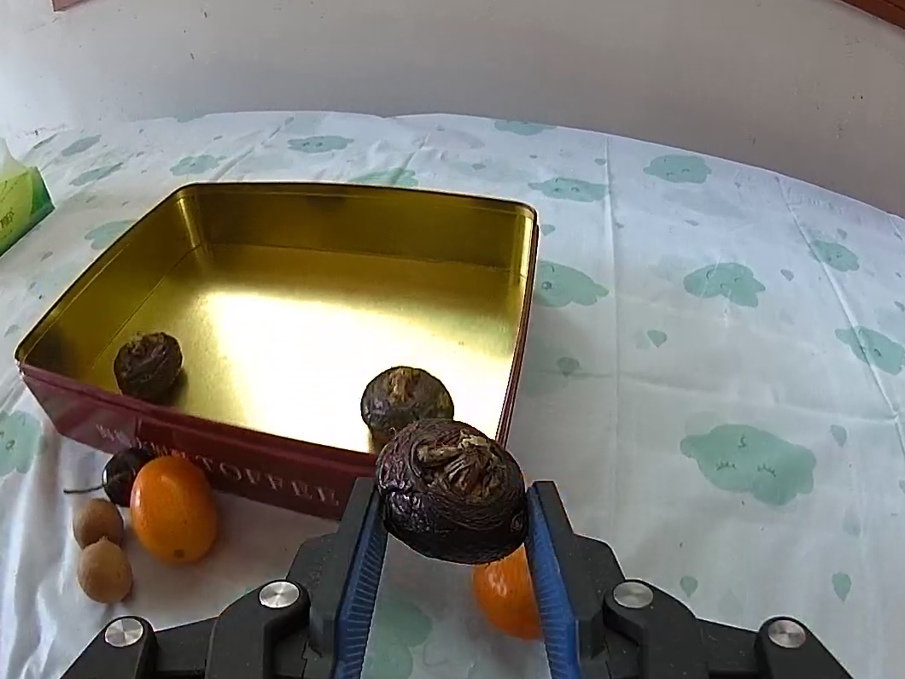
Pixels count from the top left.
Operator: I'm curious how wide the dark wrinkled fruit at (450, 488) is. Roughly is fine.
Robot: The physical width of the dark wrinkled fruit at (450, 488) comes out to 3 cm.
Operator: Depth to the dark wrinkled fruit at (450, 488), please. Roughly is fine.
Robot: The dark wrinkled fruit at (450, 488) appears at a camera distance of 11 cm.
